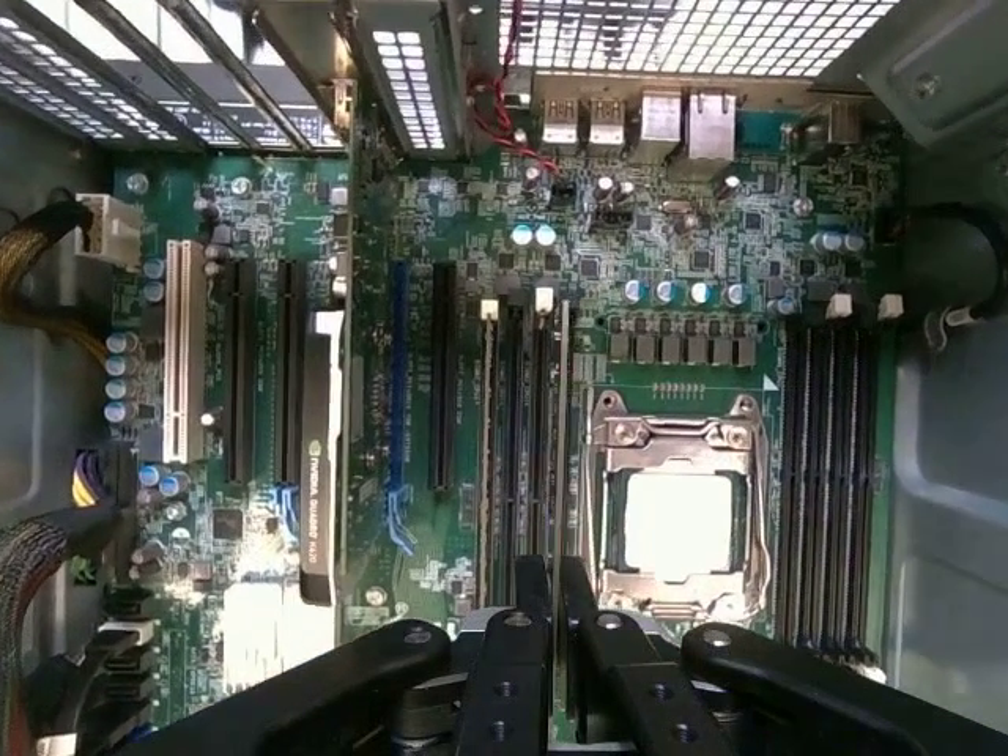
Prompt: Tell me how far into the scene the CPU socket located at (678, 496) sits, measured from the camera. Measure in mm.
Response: 249 millimetres.

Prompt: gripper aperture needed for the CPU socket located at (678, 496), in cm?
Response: 7.1 centimetres.

